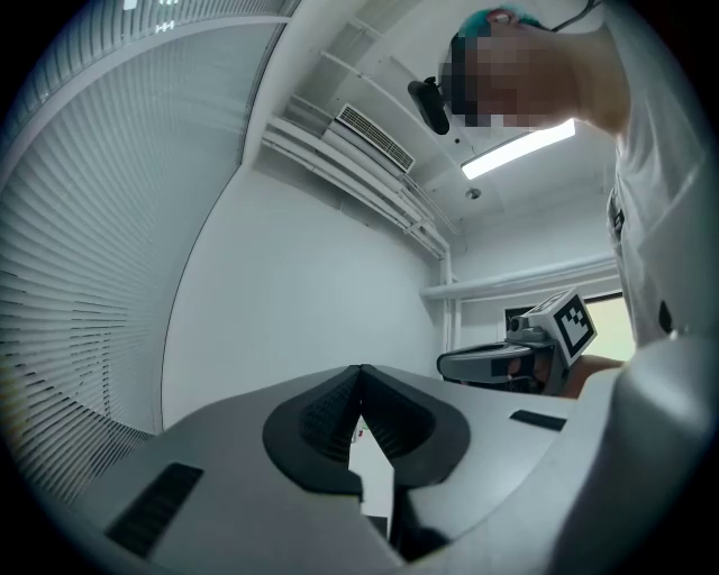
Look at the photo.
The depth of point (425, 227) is 2.06 meters.
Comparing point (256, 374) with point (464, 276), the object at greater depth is point (464, 276).
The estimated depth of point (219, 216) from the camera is 1.04 meters.
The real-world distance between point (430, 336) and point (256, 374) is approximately 2.38 meters.
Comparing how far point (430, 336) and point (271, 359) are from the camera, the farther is point (430, 336).
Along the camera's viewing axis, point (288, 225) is 1.44 meters out.
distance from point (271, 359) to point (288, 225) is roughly 1.16 meters
